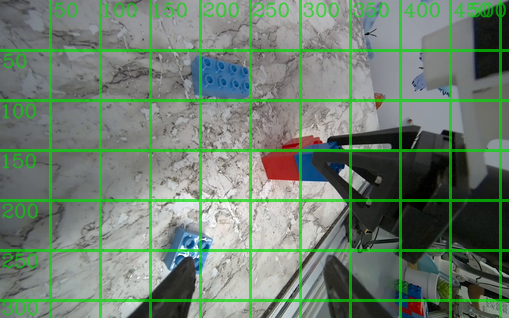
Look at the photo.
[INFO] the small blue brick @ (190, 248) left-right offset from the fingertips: left by 6cm
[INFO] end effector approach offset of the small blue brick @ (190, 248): 5cm
